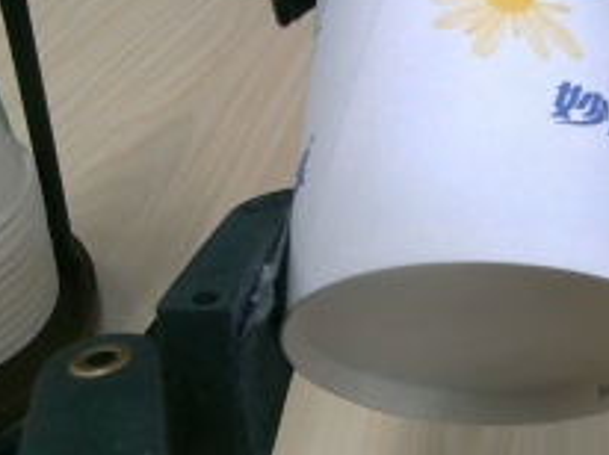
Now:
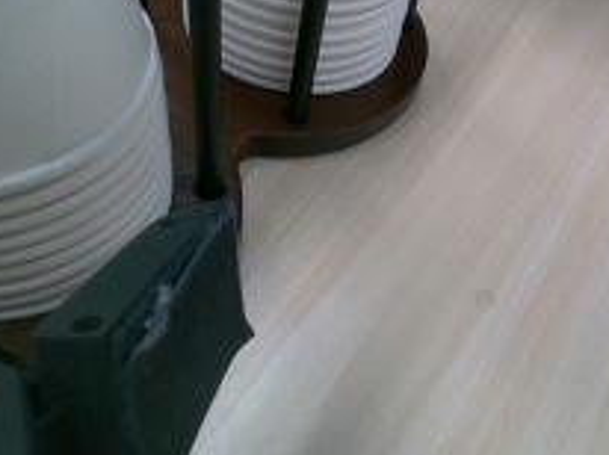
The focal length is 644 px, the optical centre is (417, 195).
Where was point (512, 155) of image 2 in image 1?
hidden
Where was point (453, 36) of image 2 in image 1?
[138, 255]
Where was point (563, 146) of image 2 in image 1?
hidden
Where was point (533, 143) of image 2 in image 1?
hidden
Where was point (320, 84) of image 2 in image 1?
out of view
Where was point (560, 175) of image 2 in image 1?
hidden
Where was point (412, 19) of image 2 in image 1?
[74, 259]
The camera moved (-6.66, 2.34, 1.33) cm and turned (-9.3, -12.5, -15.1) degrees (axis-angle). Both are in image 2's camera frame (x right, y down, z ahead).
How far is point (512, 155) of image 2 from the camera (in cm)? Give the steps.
Match in image 1: hidden, so can't triangulate
Depth: about 22.9 cm
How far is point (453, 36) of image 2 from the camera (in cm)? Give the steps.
Match in image 1: (138, 255)
Lens distortion: small
Without the rotation = (138, 255) rotated by (9.3, 12.5, 15.1) degrees = (298, 98)
Parallax in x = 298 - 453 = -155 px
Pixels from centre = 298 - 417 = -119 px
Depth = (focal length * move right - pixels from centre * move ahead) / parallax = (644 * (-6.66) - (-119) * 1.33) / (-155) = (-4289.04 - (-158.27)) / (-155) = -4130.77 / (-155) = 26.7 cm
